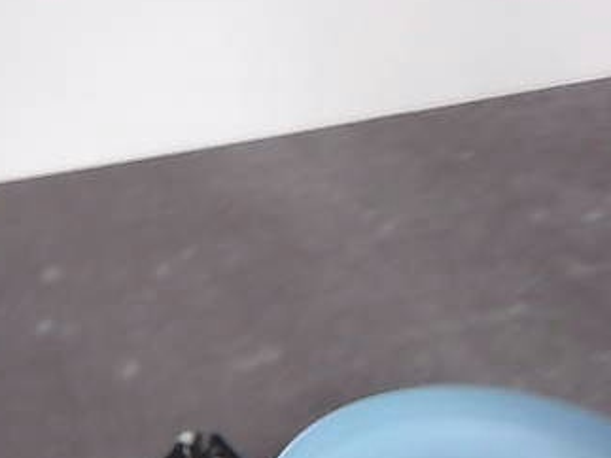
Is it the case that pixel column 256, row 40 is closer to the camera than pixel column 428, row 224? No
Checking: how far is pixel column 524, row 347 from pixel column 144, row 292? 25.0 cm
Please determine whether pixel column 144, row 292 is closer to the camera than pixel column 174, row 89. Yes
